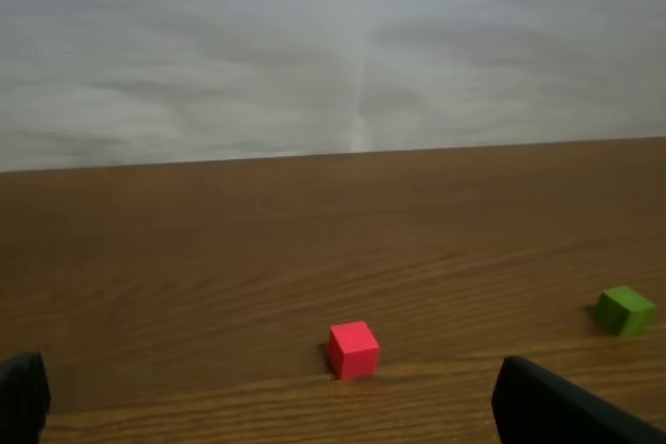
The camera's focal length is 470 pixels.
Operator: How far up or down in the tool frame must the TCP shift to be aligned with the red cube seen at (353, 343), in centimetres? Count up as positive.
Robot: -14.3
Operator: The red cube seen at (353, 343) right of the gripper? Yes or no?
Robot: yes
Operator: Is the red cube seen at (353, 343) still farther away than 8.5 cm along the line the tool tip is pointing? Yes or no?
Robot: yes
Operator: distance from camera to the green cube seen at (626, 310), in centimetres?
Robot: 35.2
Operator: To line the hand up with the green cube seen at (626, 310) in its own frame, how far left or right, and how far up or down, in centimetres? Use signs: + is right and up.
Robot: +27.0, -14.8
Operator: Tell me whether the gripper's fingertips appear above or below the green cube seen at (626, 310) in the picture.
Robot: below
